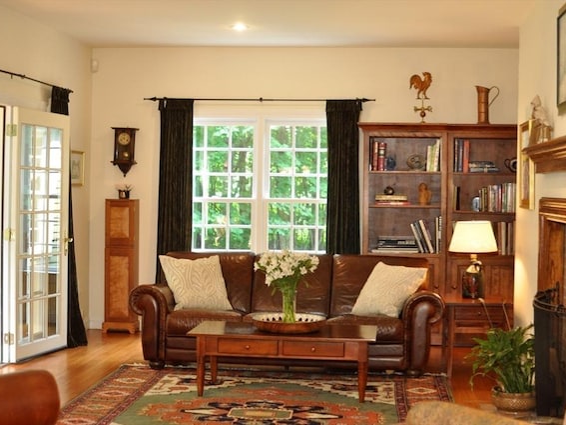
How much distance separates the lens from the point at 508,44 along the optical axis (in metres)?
8.61

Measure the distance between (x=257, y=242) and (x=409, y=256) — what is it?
168cm

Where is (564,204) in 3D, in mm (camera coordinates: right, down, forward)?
(1603, -45, 5225)

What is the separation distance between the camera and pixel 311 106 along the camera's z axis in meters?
8.97

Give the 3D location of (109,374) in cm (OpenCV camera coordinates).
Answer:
(-130, 121, 690)

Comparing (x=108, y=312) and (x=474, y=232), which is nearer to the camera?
(x=474, y=232)

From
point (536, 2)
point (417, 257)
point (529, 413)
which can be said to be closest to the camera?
point (529, 413)

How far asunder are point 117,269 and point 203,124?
5.45 feet

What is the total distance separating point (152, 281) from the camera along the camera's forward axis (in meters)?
9.17

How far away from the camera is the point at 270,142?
9143mm

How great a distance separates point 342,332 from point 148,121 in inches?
152

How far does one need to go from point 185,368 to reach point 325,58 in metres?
3.46

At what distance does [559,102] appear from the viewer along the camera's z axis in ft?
18.7

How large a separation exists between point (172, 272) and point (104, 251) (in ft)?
6.35

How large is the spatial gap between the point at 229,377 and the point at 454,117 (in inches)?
142

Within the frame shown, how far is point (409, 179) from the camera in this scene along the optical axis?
8984mm

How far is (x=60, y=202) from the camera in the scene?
8.05m

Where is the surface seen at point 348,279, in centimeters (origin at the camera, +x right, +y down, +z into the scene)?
(54, 55, 753)

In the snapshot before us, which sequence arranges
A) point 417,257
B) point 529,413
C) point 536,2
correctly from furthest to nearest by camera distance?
point 417,257 > point 536,2 > point 529,413

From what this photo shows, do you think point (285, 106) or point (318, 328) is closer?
point (318, 328)

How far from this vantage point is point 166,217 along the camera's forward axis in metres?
9.00

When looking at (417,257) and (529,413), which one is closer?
(529,413)

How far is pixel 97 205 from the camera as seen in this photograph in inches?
365
